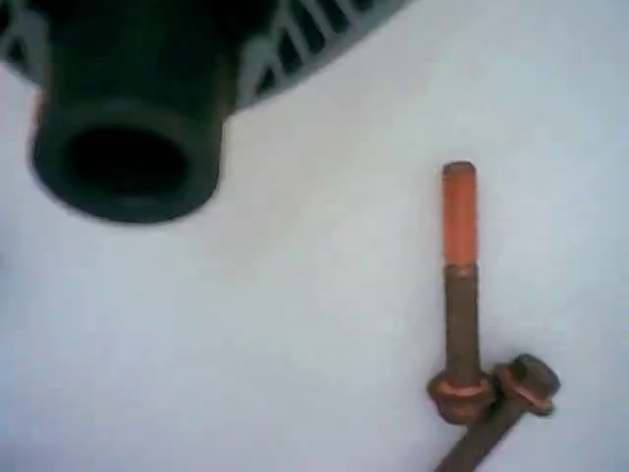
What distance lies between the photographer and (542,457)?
0.225 m

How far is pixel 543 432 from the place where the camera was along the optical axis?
22.8 cm

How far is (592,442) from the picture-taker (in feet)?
0.746
